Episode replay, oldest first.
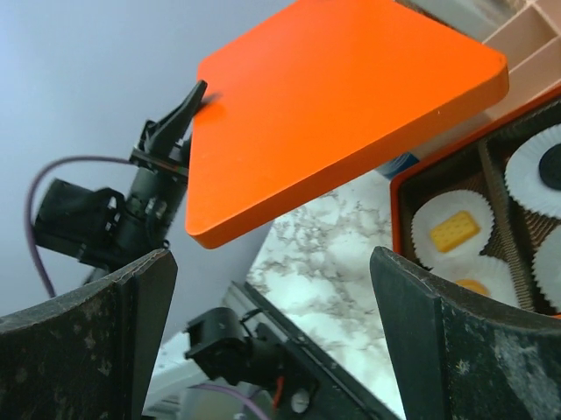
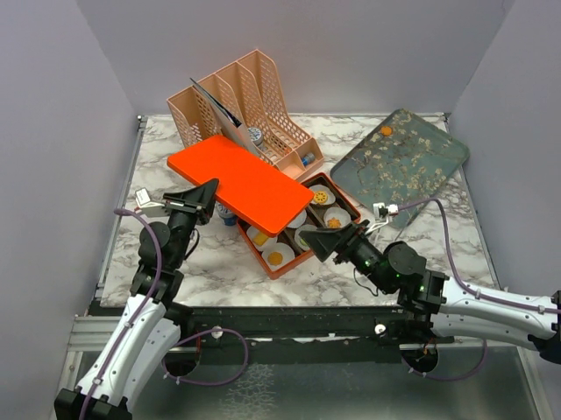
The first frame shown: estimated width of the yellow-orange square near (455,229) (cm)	3.2
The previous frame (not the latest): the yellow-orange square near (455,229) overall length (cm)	4.7
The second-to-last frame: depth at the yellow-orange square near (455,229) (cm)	37.2
